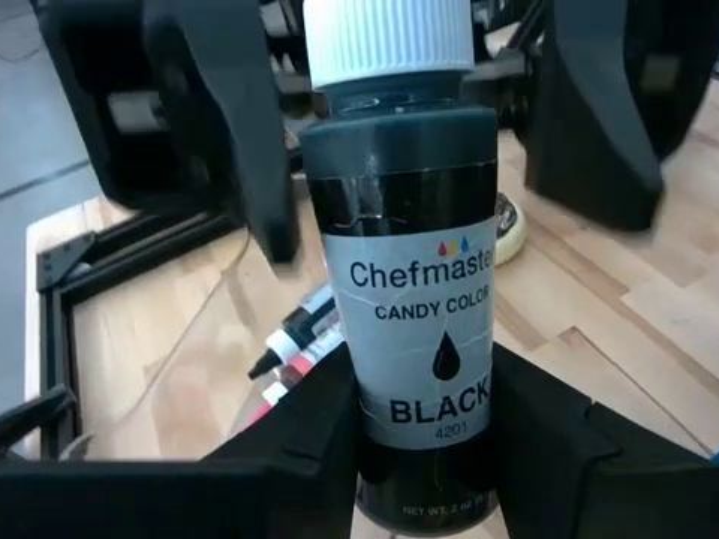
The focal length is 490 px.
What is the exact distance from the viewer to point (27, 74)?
3.613 meters

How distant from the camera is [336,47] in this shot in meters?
0.071

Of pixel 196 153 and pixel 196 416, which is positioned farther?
pixel 196 416

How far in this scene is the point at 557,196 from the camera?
120mm

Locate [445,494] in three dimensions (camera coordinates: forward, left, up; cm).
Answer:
(8.4, -1.5, -4.0)

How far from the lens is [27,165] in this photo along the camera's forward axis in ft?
8.637

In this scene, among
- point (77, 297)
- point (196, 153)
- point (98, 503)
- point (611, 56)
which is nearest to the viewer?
point (98, 503)

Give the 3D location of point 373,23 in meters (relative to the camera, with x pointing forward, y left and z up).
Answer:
(0.068, -0.002, 0.034)

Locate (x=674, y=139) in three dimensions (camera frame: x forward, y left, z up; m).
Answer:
(0.153, -0.103, 0.042)

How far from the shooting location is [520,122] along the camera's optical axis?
0.494ft

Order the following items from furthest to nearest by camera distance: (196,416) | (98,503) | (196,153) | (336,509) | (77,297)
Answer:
(77,297) → (196,416) → (196,153) → (336,509) → (98,503)

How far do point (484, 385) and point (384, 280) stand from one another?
0.090ft

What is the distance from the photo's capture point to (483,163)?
0.073 metres

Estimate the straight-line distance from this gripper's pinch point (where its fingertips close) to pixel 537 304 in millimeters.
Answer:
296

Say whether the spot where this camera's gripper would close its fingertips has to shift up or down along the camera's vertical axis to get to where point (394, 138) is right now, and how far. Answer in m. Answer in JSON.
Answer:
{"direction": "up", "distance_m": 0.039}

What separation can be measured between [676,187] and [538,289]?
0.178m

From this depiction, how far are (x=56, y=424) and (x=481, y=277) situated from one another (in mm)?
401

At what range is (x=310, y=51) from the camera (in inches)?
3.00

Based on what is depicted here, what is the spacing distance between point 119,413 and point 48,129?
3.115 meters

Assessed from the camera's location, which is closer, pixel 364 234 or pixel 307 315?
pixel 364 234

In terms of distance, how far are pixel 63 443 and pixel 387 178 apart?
392mm

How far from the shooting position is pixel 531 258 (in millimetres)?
409

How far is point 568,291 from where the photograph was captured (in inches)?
14.92

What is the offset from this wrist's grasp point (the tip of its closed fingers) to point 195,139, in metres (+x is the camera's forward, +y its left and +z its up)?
(0.025, 0.059, 0.055)

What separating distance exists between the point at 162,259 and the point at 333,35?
472mm

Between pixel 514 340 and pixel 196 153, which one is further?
pixel 514 340

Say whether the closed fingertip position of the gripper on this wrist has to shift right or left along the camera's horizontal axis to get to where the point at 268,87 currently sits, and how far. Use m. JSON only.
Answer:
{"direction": "left", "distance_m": 0.035}
